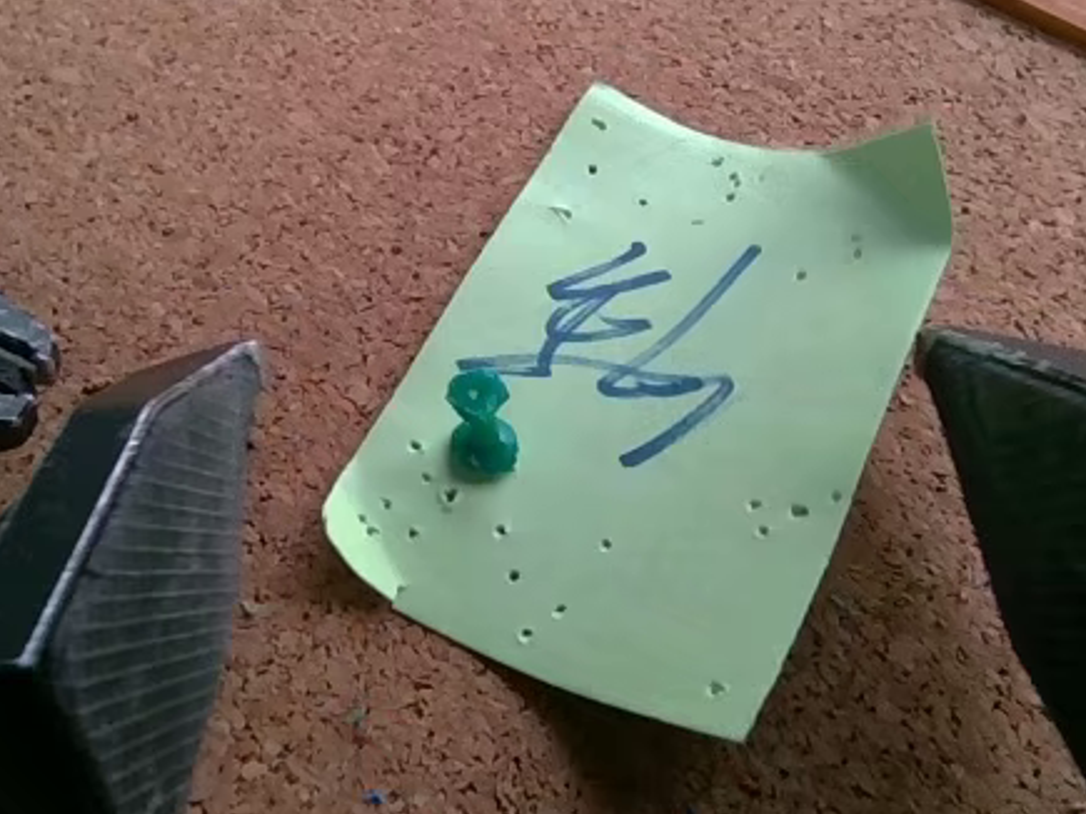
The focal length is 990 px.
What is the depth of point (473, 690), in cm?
9.5
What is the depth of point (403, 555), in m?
0.10
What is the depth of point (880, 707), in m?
0.09
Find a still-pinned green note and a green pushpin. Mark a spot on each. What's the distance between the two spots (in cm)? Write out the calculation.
Still-pinned green note: at (697, 305), depth ~ 12.0 cm
Green pushpin: at (480, 443), depth ~ 10.7 cm
Offset in the image plane ~ 3.1 cm
Depth offset = 12.0 - 10.7 = 1.3 cm
Straight-line distance = sqrt(offset in the image plane**2 + depth offset**2) = sqrt(3.1**2 + 1.3**2) = 3.4 cm
